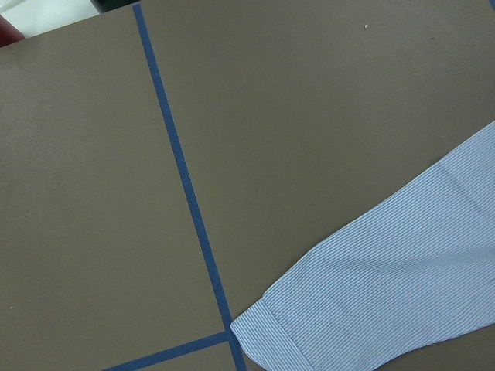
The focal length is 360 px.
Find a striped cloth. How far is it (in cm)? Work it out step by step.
Location: (399, 282)
Edge pixels: (357, 219), (442, 340)
Span in the image = sqrt((442 - 357)^2 + (340 - 219)^2) = 148 px
True span ≈ 14.3 cm
Depth = focal length * true span / span in the image = 360 * 14.3 / 148 = 34.8 cm
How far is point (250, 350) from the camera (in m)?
0.355
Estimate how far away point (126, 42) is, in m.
0.429
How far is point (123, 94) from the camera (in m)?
0.418
